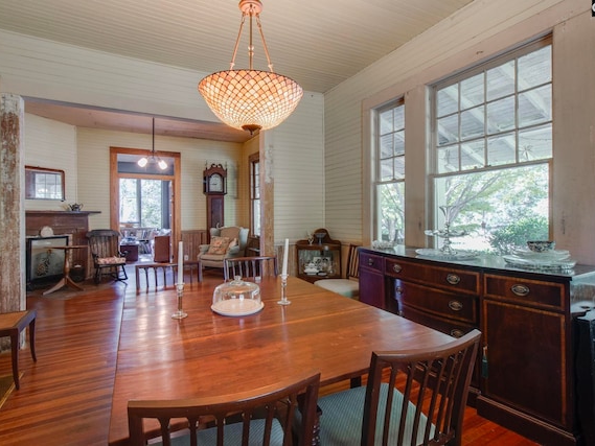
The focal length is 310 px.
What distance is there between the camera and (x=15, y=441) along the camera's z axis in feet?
5.93

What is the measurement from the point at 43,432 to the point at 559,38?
13.9ft

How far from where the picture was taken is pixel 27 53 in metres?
3.08

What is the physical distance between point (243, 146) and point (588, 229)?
6977mm

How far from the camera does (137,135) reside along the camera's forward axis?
694cm

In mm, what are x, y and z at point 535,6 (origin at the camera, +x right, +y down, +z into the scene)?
(1741, -1583, 2352)

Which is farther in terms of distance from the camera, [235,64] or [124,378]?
[235,64]

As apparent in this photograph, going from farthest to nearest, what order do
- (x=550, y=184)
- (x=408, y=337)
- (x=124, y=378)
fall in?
(x=550, y=184)
(x=408, y=337)
(x=124, y=378)

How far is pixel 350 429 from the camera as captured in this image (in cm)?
124

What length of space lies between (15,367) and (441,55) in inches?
176

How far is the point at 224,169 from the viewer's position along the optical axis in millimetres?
7622

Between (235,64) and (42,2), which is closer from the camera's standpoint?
(42,2)

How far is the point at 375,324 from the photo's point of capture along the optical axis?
1.59 m

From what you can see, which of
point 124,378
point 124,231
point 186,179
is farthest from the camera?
point 124,231

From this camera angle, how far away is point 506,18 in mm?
2529

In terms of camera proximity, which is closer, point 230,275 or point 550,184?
point 550,184

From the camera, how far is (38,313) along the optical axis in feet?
13.4

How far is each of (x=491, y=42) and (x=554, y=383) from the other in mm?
2512

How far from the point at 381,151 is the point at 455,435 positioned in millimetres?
3199

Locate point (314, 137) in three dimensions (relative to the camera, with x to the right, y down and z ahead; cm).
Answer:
(24, -128, 470)

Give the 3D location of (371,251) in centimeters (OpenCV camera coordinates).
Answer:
(70, 27, 300)

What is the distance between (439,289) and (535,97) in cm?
163

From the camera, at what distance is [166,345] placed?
1.32 m
